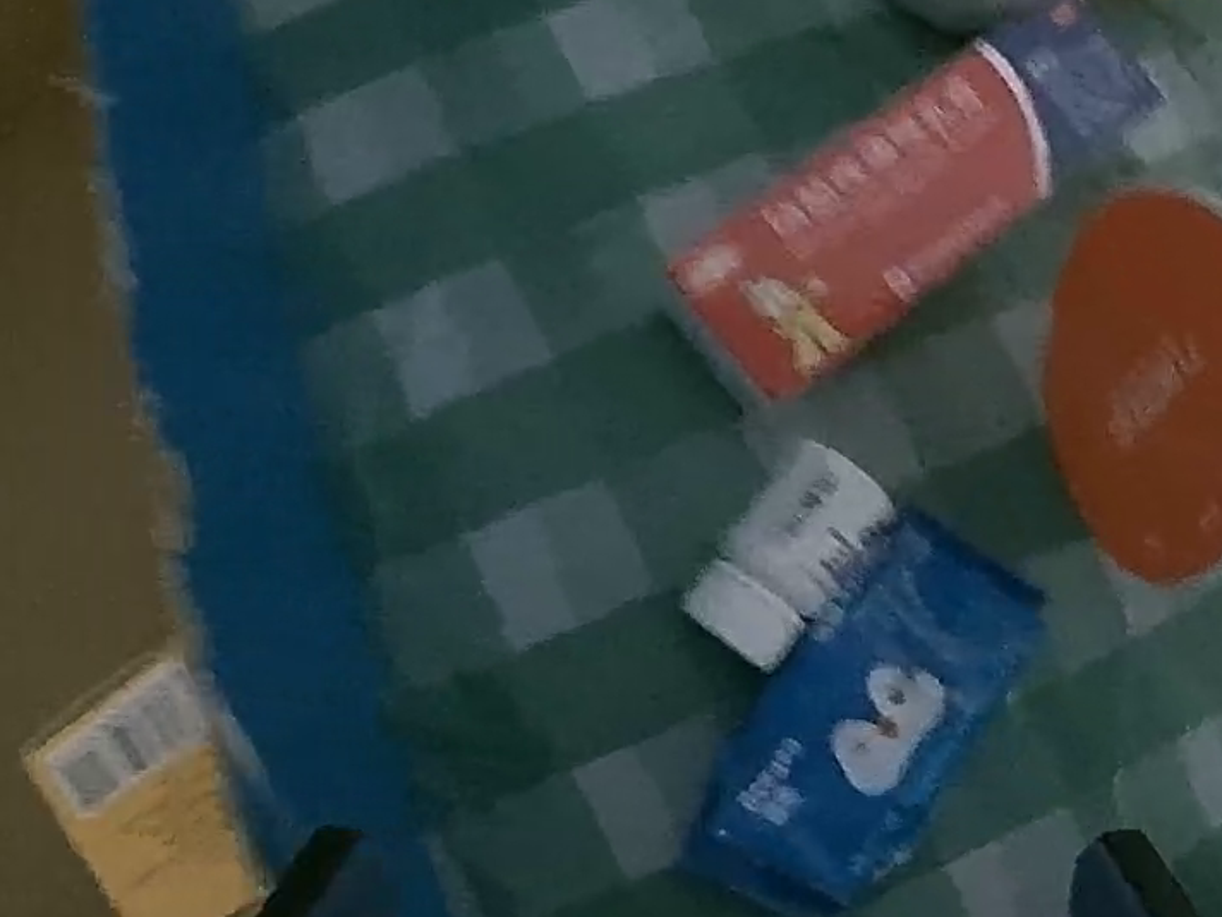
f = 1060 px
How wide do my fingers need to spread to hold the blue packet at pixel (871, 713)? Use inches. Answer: 1.8
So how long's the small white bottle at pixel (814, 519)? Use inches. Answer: 1.8
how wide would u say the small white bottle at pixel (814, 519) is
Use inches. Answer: 1.0
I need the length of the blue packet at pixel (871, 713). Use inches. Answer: 3.6
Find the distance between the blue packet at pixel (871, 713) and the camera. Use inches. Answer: 8.8
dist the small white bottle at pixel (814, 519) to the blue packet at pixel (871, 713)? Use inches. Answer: 1.7
